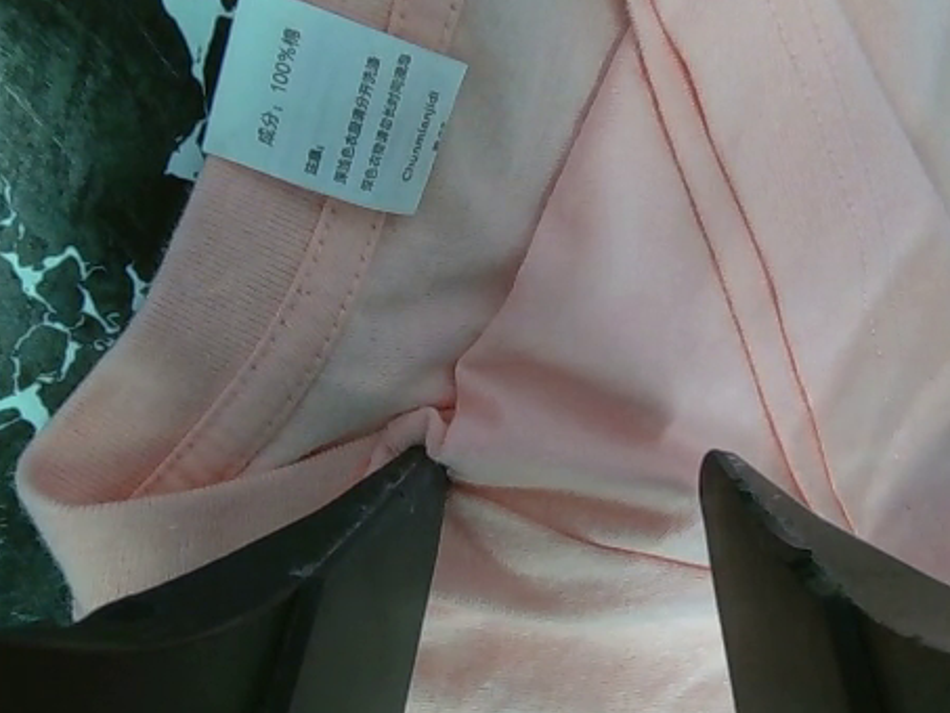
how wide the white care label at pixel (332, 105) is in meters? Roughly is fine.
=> Approximately 0.03 m
